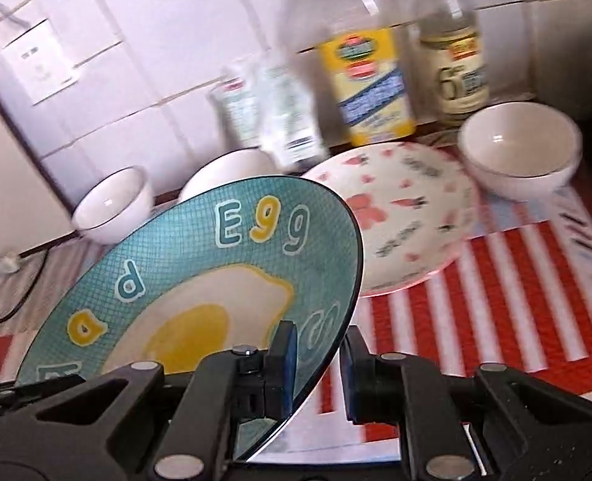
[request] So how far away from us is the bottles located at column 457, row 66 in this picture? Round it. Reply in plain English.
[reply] Roughly 42 cm.
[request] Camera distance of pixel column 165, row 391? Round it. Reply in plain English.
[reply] Depth: 9 cm.
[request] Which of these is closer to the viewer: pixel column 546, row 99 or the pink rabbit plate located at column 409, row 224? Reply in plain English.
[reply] The pink rabbit plate located at column 409, row 224 is in front.
